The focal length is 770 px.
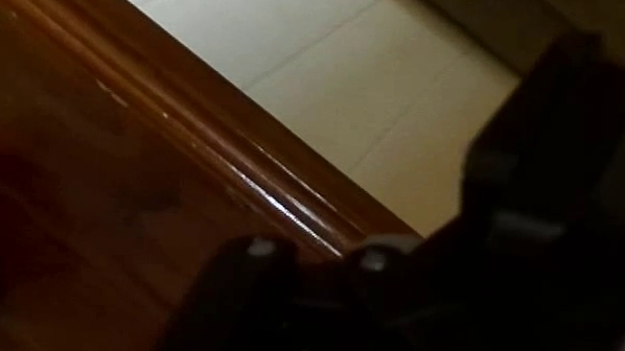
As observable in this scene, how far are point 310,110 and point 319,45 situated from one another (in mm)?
74

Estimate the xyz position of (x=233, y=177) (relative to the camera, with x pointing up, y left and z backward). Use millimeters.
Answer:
(0, 31, -320)

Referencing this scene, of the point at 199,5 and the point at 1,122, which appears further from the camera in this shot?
the point at 199,5

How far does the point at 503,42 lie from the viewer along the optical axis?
0.63 meters

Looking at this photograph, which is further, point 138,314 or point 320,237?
point 138,314

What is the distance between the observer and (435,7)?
0.66 m

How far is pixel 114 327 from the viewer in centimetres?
39.8

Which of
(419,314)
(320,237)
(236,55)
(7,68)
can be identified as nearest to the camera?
(419,314)

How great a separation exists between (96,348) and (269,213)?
0.15 metres

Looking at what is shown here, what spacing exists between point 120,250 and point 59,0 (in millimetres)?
114

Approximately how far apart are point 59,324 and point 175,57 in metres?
0.17

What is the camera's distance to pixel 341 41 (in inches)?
22.20

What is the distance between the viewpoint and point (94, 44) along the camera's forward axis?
1.073 ft

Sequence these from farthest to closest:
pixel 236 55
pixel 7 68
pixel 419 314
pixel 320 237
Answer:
1. pixel 236 55
2. pixel 7 68
3. pixel 320 237
4. pixel 419 314

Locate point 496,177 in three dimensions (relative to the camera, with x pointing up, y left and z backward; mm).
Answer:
(0, -28, -114)

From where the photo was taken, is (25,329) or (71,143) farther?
(25,329)

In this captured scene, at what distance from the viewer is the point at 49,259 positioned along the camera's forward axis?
397 mm

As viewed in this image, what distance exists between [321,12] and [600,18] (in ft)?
0.71

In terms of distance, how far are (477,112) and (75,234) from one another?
0.32 m

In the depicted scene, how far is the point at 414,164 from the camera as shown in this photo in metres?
0.51

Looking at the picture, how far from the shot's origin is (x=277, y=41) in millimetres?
526

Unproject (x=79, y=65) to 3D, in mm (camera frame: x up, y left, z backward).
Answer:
(46, 94, -327)

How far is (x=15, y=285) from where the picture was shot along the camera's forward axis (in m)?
0.42
